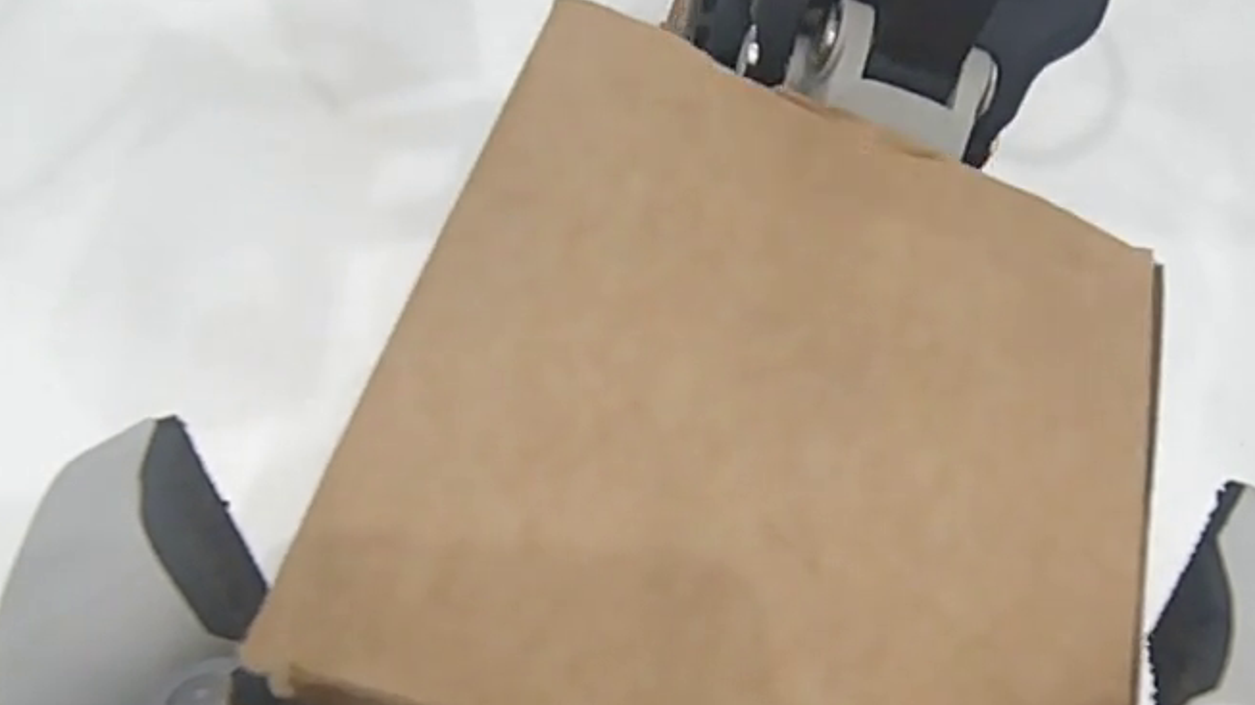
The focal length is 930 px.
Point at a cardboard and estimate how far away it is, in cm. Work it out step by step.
Pixel: (733, 504)
Endpoints: (394, 335), (1137, 666)
Size in the image = √((1137 - 394)² + (666 - 335)²) = 813 px
True size ≈ 8.2 cm
Distance = focal length × true size / size in the image = 930 × 8.2 / 813 = 9.4 cm
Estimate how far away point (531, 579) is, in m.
0.08
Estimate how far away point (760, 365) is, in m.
0.10
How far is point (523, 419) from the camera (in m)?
0.09
